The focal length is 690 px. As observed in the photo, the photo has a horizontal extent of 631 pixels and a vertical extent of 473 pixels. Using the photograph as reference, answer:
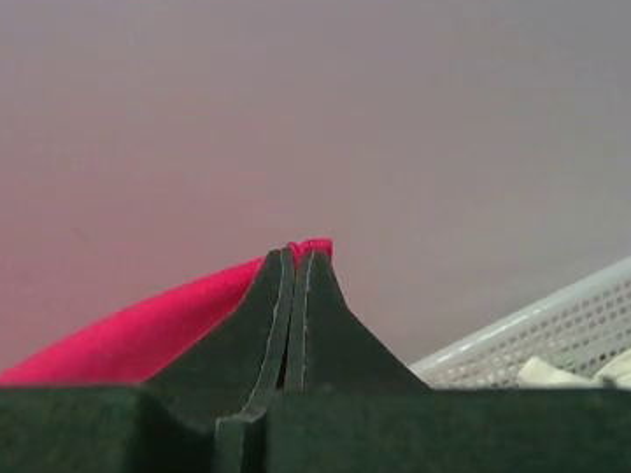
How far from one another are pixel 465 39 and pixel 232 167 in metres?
0.193

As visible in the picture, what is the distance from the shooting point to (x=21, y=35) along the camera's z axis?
0.430 m

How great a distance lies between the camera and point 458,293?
2.129 ft

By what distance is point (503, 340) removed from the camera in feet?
2.059

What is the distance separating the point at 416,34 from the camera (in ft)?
1.450

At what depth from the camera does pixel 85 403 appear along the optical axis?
0.035m

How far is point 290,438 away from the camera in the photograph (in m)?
0.034

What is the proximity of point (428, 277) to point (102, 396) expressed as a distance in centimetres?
60.6

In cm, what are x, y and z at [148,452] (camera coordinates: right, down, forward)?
(-0.9, 1.2, 3.9)

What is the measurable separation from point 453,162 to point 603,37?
14.0cm

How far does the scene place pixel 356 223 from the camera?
57.0cm

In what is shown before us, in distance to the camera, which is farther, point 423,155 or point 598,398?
point 423,155

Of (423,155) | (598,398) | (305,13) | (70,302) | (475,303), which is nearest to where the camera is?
(598,398)

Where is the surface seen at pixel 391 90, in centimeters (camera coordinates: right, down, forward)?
(5.3, -10.2, 47.5)

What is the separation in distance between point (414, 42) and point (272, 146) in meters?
0.128

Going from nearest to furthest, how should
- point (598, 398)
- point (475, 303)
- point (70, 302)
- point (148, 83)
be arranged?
point (598, 398) < point (148, 83) < point (70, 302) < point (475, 303)

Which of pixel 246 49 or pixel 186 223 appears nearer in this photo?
pixel 246 49

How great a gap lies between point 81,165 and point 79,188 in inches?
0.88

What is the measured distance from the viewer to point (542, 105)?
1.618 ft

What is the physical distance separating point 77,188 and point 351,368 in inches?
18.69

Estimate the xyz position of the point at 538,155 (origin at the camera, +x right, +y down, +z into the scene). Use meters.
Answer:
(0.174, -0.064, 0.530)

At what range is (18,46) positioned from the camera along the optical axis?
43.5 cm

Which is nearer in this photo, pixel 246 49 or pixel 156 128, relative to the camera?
pixel 246 49
